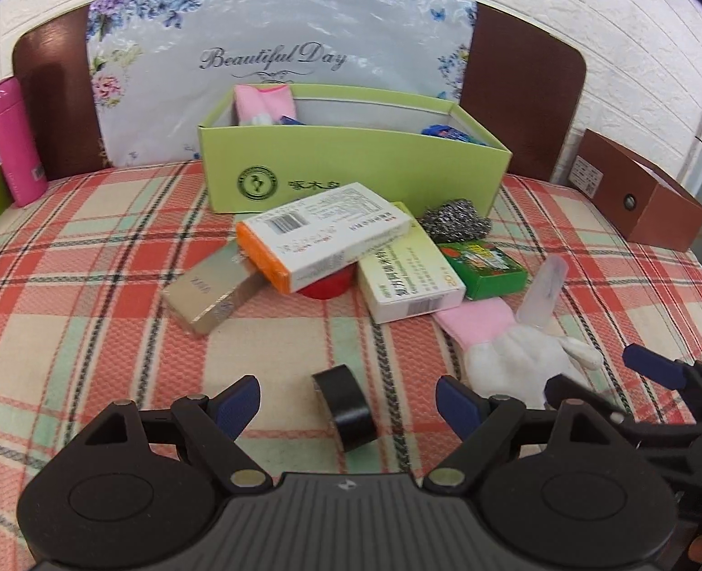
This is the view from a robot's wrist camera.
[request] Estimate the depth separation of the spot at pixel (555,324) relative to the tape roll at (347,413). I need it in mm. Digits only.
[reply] 100
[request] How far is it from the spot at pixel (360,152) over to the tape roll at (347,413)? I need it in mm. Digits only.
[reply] 207
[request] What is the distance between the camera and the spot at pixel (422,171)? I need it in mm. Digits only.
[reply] 286
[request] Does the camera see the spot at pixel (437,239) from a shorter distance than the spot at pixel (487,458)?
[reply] no
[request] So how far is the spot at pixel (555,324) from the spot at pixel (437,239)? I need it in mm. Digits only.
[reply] 132
